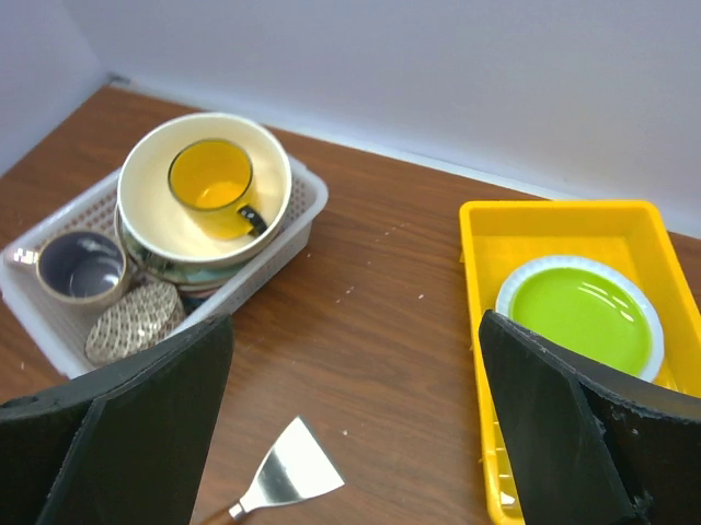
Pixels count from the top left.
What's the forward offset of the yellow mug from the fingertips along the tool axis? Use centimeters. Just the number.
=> 31.8
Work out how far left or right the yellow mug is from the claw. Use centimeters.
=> left: 17.0
